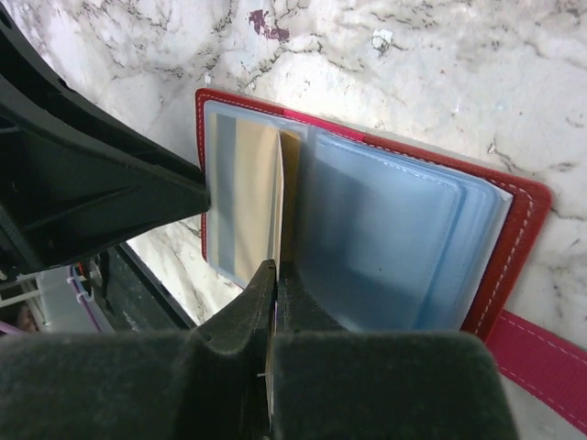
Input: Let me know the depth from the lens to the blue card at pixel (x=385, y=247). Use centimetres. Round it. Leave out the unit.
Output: 13
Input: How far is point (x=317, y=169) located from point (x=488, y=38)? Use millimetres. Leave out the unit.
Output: 71
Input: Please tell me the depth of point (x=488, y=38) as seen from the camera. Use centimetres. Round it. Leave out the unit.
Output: 10
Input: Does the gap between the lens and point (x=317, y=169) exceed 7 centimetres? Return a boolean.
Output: True
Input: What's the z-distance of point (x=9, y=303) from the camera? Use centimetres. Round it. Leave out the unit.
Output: 233
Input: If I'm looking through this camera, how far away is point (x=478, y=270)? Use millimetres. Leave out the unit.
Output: 110
